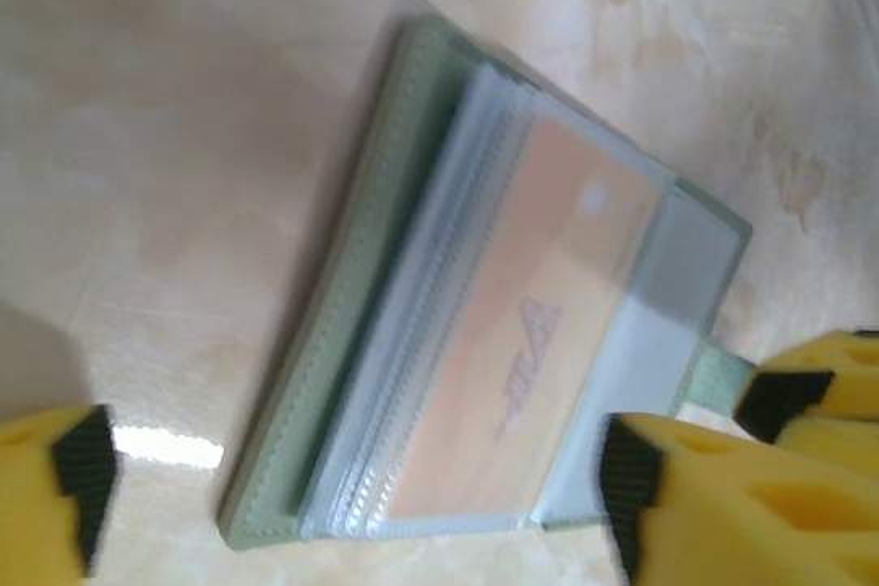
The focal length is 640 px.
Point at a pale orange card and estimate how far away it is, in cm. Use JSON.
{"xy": [578, 208], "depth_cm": 14.6}
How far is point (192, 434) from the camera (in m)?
0.110
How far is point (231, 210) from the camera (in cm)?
10.5
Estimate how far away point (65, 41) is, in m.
0.085
